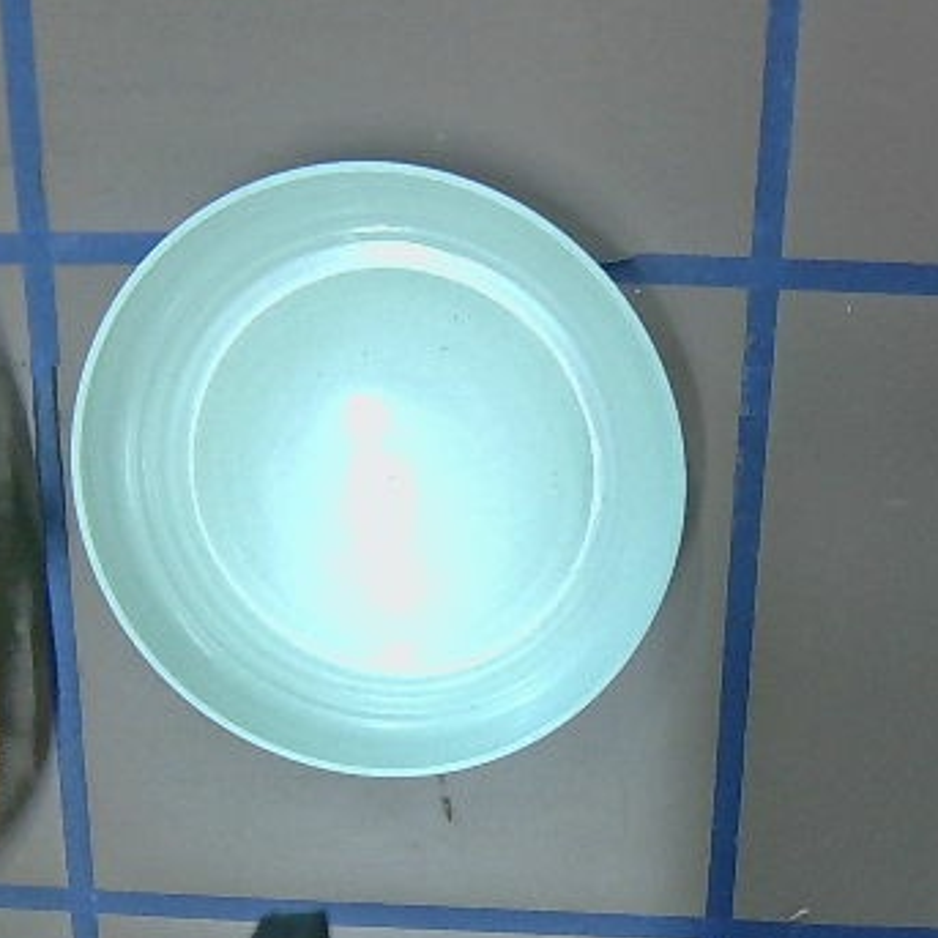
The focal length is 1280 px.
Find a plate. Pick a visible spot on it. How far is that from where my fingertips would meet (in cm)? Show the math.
Where the fingertips would meet: pixel (715, 935), depth ≈ 15.9 cm
Plate: pixel (378, 463), depth ≈ 42.6 cm
Ahead = object depth - fingertip depth = 42.6 - 15.9 = 26.7 cm
Right of the fingertips ≈ -9.3 cm
Down from the fingertips ≈ -9.2 cm
Straight-line distance = √(ahead² + right² + down²) = √(26.7² + (-9.3)² + (-9.2)²) = 29.7 cm
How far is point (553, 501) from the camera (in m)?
0.428
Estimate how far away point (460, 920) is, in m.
0.479
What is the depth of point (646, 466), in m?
0.416
